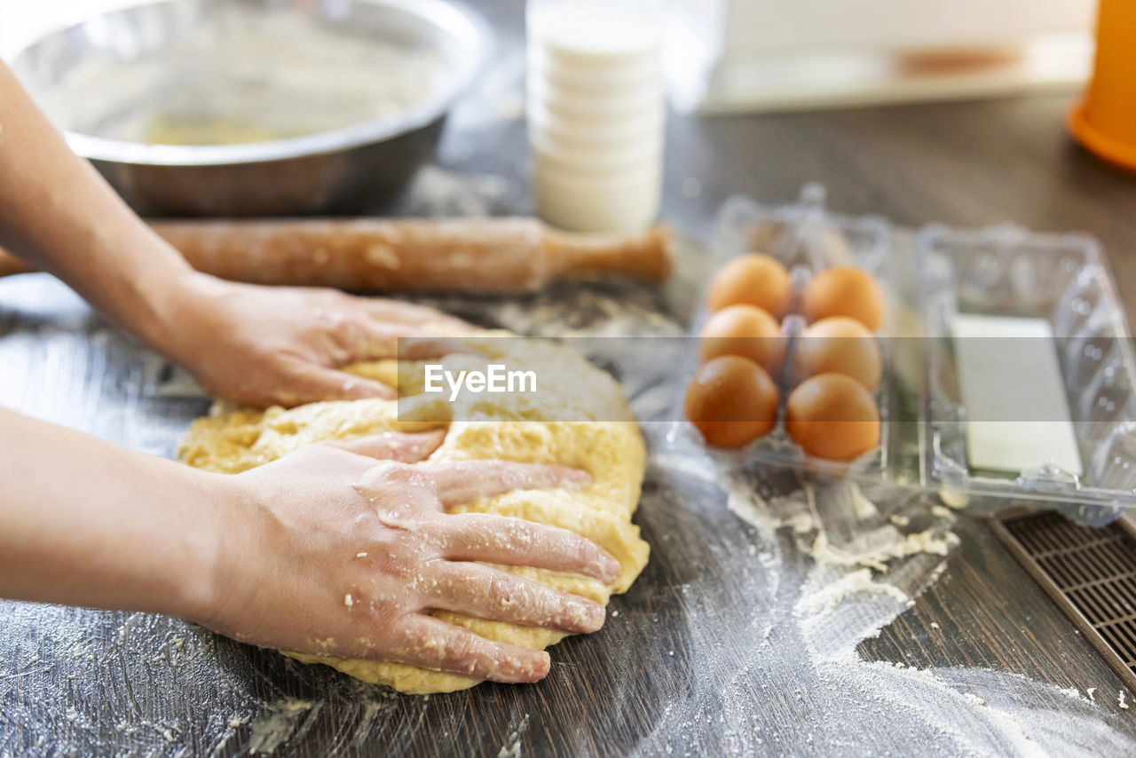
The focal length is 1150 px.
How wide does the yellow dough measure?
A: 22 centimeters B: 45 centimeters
A
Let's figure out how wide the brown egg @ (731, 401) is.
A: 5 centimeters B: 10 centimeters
A
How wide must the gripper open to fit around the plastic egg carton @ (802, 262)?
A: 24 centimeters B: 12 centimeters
B
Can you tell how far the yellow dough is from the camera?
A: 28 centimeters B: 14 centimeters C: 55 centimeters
C
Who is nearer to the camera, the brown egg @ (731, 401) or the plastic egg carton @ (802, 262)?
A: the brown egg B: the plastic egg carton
A
